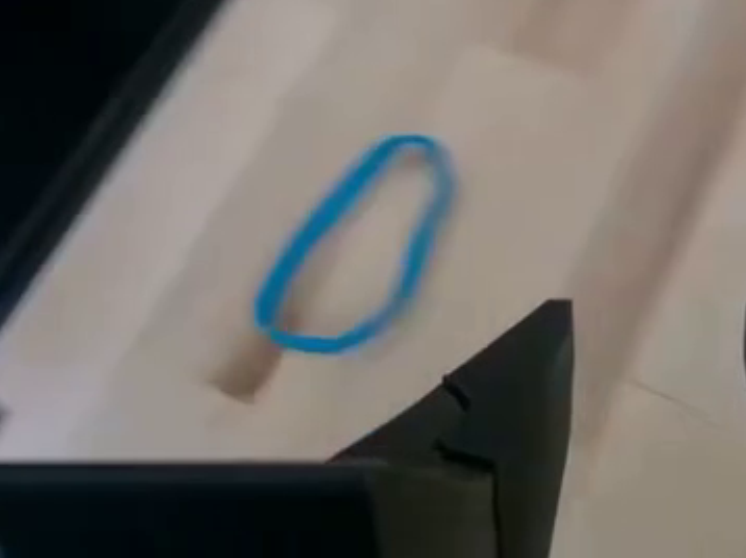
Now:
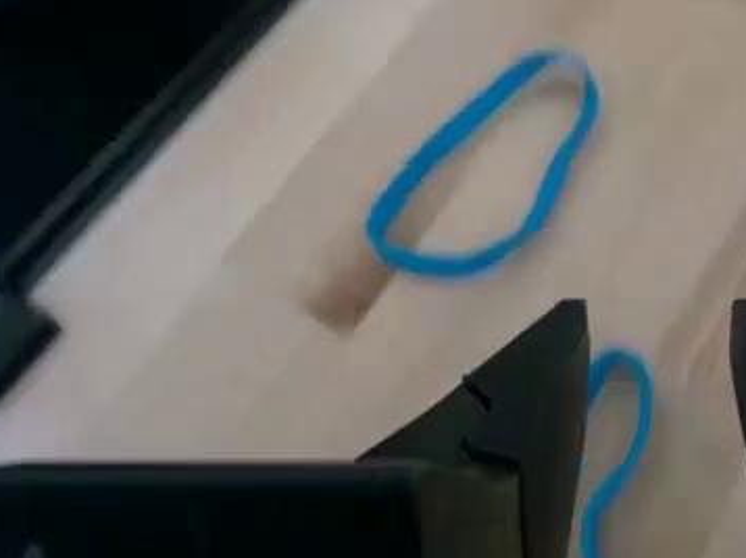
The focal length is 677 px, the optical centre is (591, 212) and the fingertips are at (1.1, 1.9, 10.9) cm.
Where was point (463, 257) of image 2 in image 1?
[343, 330]
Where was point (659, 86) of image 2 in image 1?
[503, 160]
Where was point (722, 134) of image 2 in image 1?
[556, 203]
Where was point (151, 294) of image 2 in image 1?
[74, 377]
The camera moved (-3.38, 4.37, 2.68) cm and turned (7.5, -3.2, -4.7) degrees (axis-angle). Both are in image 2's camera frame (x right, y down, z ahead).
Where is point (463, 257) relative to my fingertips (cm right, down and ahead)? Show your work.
In image 1: (343, 330)
Lens distortion: small
With the camera's turn undone = (343, 330) rotated by (-7.5, 3.2, 4.7) degrees = (366, 401)
Disparity in y = 401 - 257 = 144 px
Pixels from centre = 401 - 212 = 189 px
Depth = (focal length * move down - pixels from centre * move ahead) / disparity = (677 * 4.37 - 189 * 2.68) / 144 = (2958.49 - 506.52) / 144 = 2451.97 / 144 = 17.0 cm
Right of the camera = (x - centre x) * depth / focal length = (463 - 591) * 17.0 / 677 = -3.2 cm
Down from the camera = (y - centre y) * depth / focal length = (257 - 212) * 17.0 / 677 = 1.1 cm
From the fingertips = (right, down, depth) - fingertips = (-3.2, 1.1, 17.0) - (1.1, 1.9, 10.9) = (-4.3, -0.8, 6.1) cm
Would closing now pinch that exact spot? no
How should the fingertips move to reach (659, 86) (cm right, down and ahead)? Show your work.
In image 1: (503, 160)
Lens distortion: small
With the camera's turn undone = (503, 160) rotated by (-7.5, 3.2, 4.7) degrees = (542, 243)
Disparity in y = 243 - 86 = 157 px
Pixels from centre = 243 - 212 = 31 px
Depth = (focal length * move down - pixels from centre * move ahead) / disparity = (677 * 4.37 - 31 * 2.68) / 157 = (2958.49 - 83.08) / 157 = 2875.41 / 157 = 18.3 cm
Right of the camera = (x - centre x) * depth / focal length = (659 - 591) * 18.3 / 677 = 1.8 cm
Down from the camera = (y - centre y) * depth / focal length = (86 - 212) * 18.3 / 677 = -3.4 cm
From the fingertips = (right, down, depth) - fingertips = (1.8, -3.4, 18.3) - (1.1, 1.9, 10.9) = (0.7, -5.3, 7.4) cm
Would closing now pinch that exact spot? no
